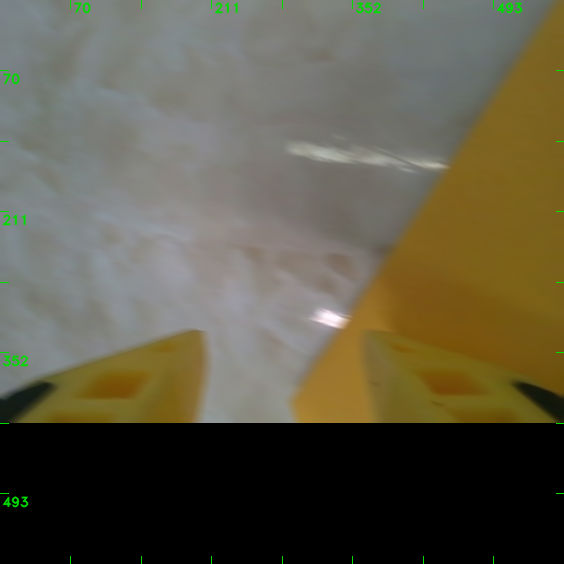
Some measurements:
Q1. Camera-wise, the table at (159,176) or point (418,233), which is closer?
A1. Point (418,233)

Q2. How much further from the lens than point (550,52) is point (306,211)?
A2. ~4.3 centimetres

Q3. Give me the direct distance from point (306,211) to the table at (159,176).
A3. ~7.7 centimetres

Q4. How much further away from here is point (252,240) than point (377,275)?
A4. ~2.4 centimetres

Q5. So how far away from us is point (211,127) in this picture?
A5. ~14.1 centimetres

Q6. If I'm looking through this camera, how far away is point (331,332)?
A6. ~13.0 centimetres

